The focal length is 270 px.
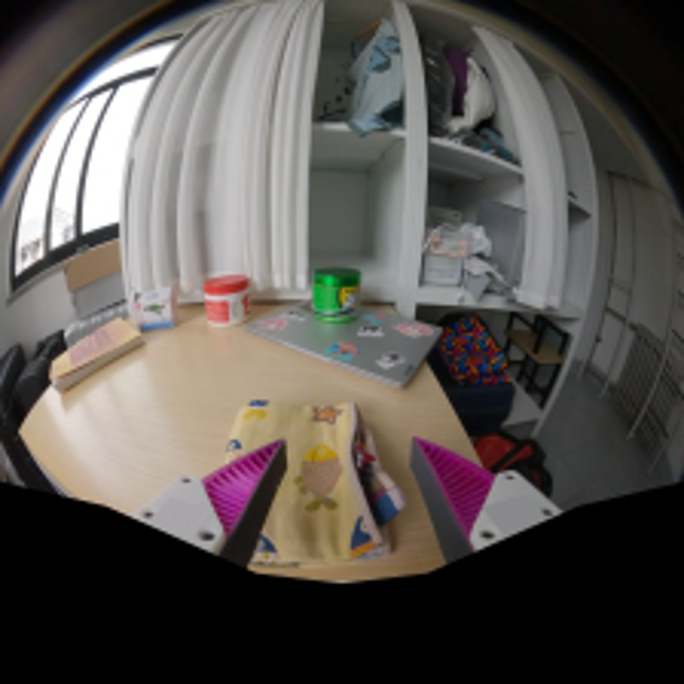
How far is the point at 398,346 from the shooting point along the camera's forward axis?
41.1 centimetres

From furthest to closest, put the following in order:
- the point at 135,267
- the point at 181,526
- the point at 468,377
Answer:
1. the point at 468,377
2. the point at 135,267
3. the point at 181,526

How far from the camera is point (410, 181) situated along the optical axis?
52.5cm

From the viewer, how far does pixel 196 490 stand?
8.3 cm

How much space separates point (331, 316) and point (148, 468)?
385mm

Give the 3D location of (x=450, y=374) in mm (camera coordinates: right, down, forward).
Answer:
(335, 102, 780)

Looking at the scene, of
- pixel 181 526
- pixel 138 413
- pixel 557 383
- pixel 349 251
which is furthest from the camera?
pixel 349 251

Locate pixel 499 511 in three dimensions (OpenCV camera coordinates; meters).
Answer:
(0.056, 0.061, 0.067)

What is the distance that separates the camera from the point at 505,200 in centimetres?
67.5

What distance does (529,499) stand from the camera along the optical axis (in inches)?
2.67

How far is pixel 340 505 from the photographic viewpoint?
17.0 centimetres

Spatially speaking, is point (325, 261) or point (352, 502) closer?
point (352, 502)

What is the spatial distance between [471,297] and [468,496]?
65.7 centimetres

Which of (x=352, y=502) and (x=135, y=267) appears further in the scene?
(x=135, y=267)

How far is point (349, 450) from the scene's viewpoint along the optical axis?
21.6 cm

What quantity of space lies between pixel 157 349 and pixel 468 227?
80.4 centimetres

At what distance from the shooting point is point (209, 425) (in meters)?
0.260

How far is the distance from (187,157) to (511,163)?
85.4cm

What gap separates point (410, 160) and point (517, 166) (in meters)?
0.360

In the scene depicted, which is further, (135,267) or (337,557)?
(135,267)

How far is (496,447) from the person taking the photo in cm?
88.1

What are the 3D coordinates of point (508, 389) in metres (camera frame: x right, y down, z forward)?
(0.544, 0.157, 0.744)

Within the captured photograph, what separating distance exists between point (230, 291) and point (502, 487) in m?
0.509
